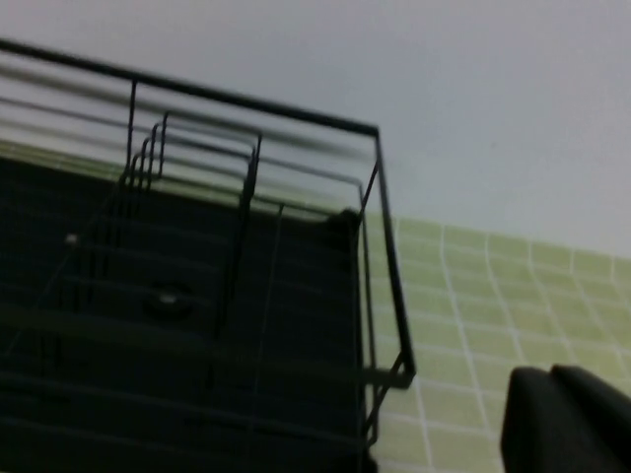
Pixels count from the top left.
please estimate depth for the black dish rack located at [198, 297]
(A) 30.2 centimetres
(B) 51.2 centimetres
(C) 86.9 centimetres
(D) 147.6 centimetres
(B) 51.2 centimetres
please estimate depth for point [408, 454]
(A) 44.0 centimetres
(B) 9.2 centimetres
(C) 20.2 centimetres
(A) 44.0 centimetres
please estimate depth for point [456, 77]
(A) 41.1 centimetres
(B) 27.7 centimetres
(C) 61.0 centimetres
(C) 61.0 centimetres
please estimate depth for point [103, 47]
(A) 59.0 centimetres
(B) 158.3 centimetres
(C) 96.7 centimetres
(A) 59.0 centimetres
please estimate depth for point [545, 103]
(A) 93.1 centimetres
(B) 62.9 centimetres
(B) 62.9 centimetres
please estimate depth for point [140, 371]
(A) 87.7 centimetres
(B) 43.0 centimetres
(B) 43.0 centimetres
